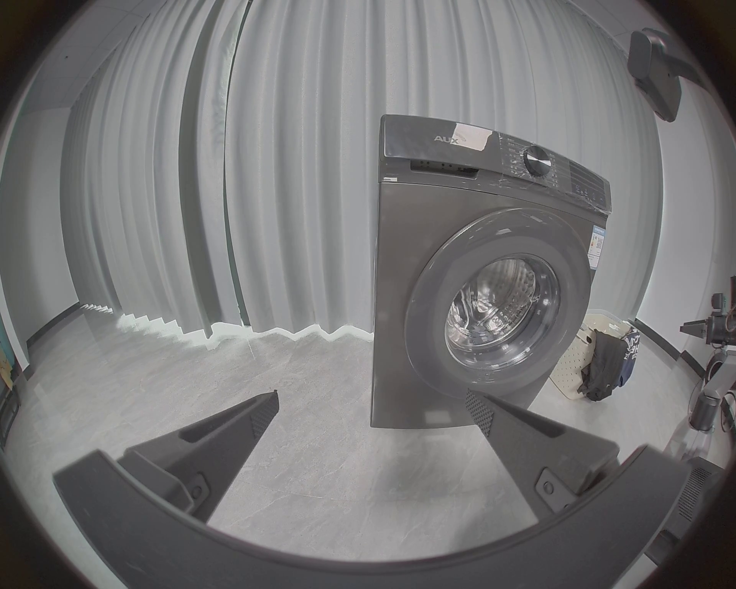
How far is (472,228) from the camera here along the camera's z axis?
0.302 meters

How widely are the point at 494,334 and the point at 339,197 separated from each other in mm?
808

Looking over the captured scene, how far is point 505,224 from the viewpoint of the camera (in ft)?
0.967

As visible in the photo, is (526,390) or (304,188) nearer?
(526,390)

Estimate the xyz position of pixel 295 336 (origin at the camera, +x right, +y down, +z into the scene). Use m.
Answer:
(-0.408, 0.242, 1.086)

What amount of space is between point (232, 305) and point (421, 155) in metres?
1.163

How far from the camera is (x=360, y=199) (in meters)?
0.817

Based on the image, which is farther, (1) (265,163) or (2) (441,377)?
(1) (265,163)

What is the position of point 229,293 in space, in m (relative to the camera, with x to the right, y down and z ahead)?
(-0.771, 0.001, 0.979)

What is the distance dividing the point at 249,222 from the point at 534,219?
1066 millimetres

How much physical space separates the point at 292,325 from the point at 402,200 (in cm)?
94.0

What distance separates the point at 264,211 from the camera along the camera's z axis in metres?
0.828

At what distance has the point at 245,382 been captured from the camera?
0.744m

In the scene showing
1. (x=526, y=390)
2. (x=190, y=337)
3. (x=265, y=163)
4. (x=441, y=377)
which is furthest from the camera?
(x=190, y=337)

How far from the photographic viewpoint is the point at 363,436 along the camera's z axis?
0.576m

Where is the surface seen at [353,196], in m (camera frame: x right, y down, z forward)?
(-0.062, -0.425, 0.817)

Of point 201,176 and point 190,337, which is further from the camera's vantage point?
point 190,337

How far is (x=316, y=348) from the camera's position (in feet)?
3.285

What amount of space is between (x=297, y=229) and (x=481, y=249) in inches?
32.27

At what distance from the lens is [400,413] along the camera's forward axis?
543 mm

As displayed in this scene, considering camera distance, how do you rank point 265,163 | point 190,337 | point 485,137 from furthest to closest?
point 190,337, point 265,163, point 485,137

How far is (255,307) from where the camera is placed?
3.320ft

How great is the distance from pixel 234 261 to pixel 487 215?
3.588ft
